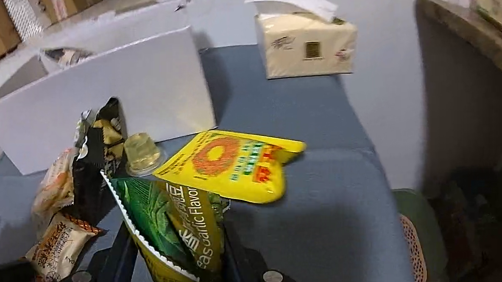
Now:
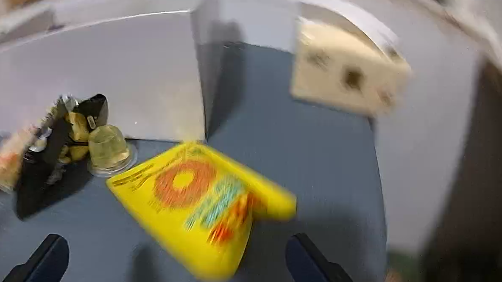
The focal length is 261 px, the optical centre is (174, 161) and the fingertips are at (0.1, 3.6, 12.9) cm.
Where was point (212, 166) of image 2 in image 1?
[233, 138]
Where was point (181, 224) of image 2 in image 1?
[229, 179]
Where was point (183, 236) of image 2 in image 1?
[233, 186]
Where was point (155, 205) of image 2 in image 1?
[201, 176]
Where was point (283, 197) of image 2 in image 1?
[294, 142]
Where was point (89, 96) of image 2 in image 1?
[104, 104]
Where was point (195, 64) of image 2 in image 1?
[198, 69]
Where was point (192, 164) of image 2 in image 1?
[216, 141]
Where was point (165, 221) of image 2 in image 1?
[215, 182]
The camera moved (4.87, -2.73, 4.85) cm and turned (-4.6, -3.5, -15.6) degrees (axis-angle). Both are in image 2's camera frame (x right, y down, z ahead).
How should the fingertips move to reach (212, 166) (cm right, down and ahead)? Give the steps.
In image 1: (233, 138)
Lens distortion: small
Without the rotation = (233, 138) rotated by (4.6, 3.5, 15.6) degrees = (257, 136)
Parallax in x = 257 − 212 = 45 px
Pixels from centre = 257 − 174 = 83 px
Depth = (focal length × move right − pixels from centre × move ahead) ÷ parallax = (261 × 4.87 − 83 × 4.85) ÷ 45 = (1271.07 − 402.55) ÷ 45 = 868.52 ÷ 45 = 19.3 cm
Right of the camera = (x − centre x) × depth ÷ focal length = (212 − 174) × 19.3 ÷ 261 = 2.8 cm
Down from the camera = (y − centre y) × depth ÷ focal length = (166 − 161) × 19.3 ÷ 261 = 0.4 cm
From the fingertips = (right, down, depth) − fingertips = (2.8, 0.4, 19.3) − (0.1, 3.6, 12.9) = (2.7, -3.2, 6.4) cm
If I closed now, would that point be between the fingertips? no
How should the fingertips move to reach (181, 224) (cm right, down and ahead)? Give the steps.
In image 1: (229, 179)
Lens distortion: small
Without the rotation = (229, 179) rotated by (4.6, 3.5, 15.6) degrees = (241, 175)
Parallax in x = 241 − 181 = 60 px
Pixels from centre = 241 − 174 = 67 px
Depth = (focal length × move right − pixels from centre × move ahead) ÷ parallax = (261 × 4.87 − 67 × 4.85) ÷ 60 = (1271.07 − 324.95) ÷ 60 = 946.12 ÷ 60 = 15.8 cm
Right of the camera = (x − centre x) × depth ÷ focal length = (181 − 174) × 15.8 ÷ 261 = 0.4 cm
Down from the camera = (y − centre y) × depth ÷ focal length = (224 − 161) × 15.8 ÷ 261 = 3.8 cm
From the fingertips = (right, down, depth) − fingertips = (0.4, 3.8, 15.8) − (0.1, 3.6, 12.9) = (0.3, 0.2, 2.9) cm
If I closed now, would that point be between the fingertips? no
